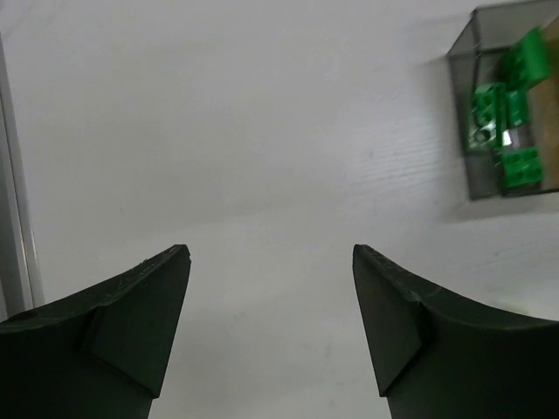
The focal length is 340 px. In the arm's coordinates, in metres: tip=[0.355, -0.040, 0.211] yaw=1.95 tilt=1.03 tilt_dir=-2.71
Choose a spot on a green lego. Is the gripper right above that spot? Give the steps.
Green lego: at (522, 169)
Spot straight below the gripper: (293, 256)
Gap right in the picture ≈ 0.211 m
Gap up in the picture ≈ 0.075 m
Picture right, in the arm's axes = (cos(yaw), sin(yaw)) = (cos(1.95), sin(1.95)) = (-0.370, 0.929)
Picture up, in the arm's axes = (-sin(yaw), cos(yaw)) = (-0.929, -0.370)
Move = gap right × picture right + gap up × picture up = 0.211 × (-0.370, 0.929) + 0.075 × (-0.929, -0.370) = (-0.148, 0.168) m
Target = tip + move = (0.355, -0.040) + (-0.148, 0.168) = (0.207, 0.128) m
Distance to move = √((-0.148)² + 0.168²) = 0.224 m
Lined up (within 0.02 m)? 0.224 ≥ 0.02, so no
